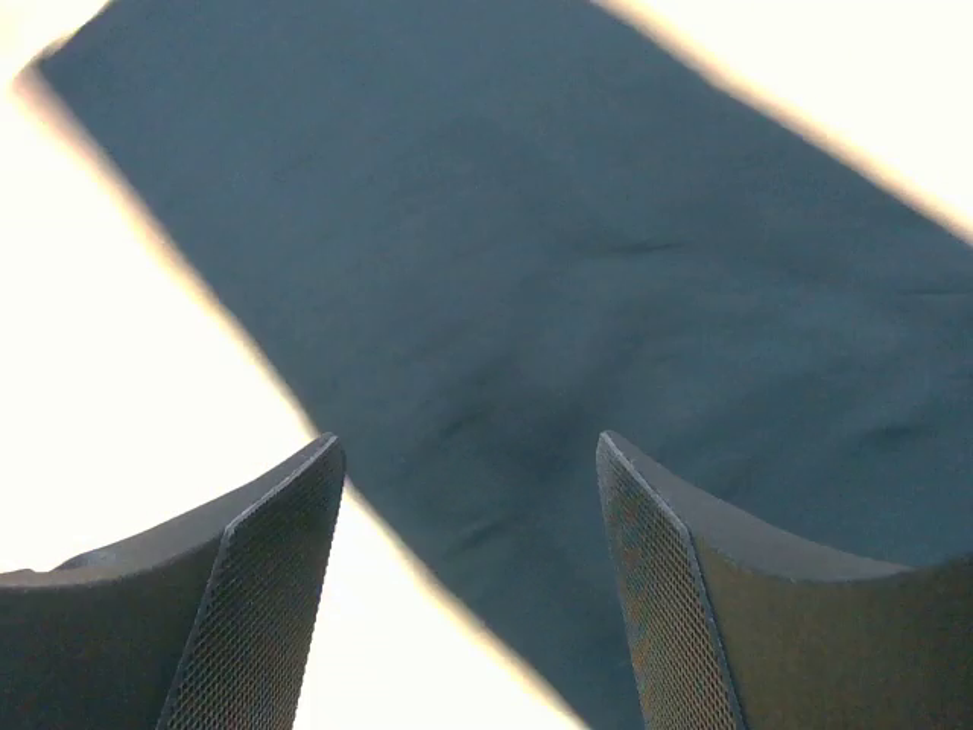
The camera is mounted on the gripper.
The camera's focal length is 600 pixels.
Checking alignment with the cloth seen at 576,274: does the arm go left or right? Right.
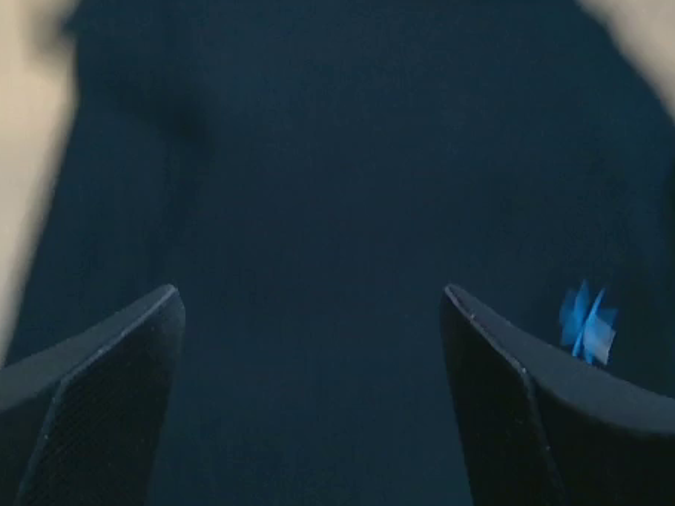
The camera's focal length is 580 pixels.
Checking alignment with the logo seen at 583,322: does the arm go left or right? Right.
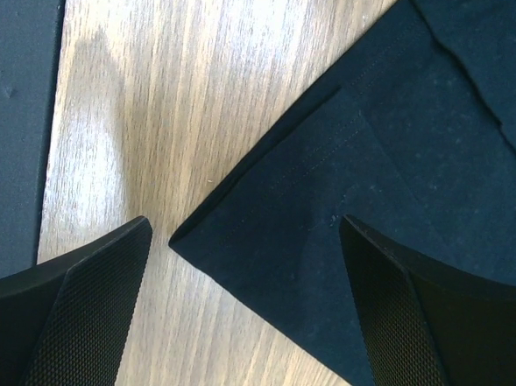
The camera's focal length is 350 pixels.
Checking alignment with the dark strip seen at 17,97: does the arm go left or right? Left.
